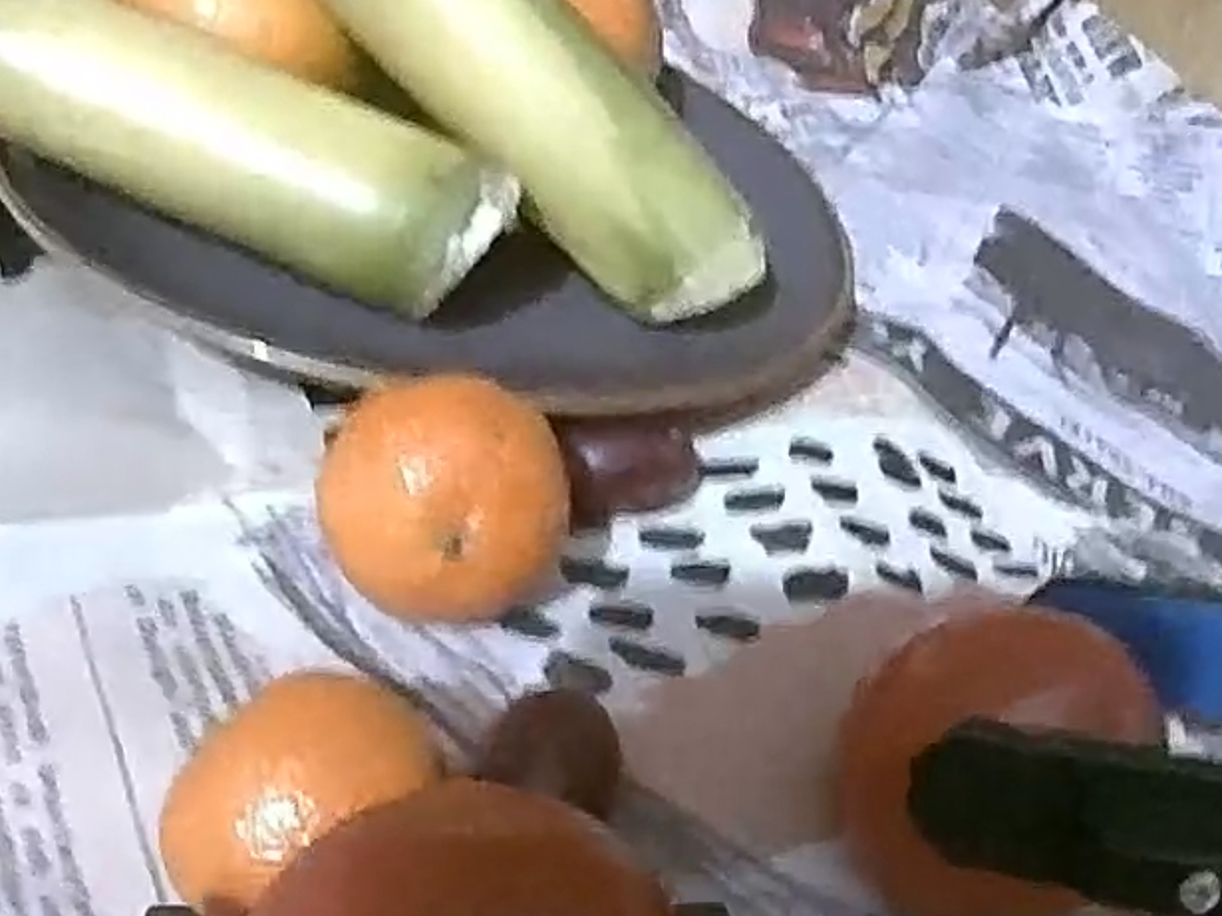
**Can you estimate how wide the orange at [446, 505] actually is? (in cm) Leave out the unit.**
3.6

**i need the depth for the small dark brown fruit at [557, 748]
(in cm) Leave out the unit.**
15.6

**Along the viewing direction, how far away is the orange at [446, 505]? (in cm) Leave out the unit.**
16.9

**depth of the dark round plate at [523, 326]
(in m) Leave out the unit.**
0.239

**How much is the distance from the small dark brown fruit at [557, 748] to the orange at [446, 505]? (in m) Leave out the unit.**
0.038

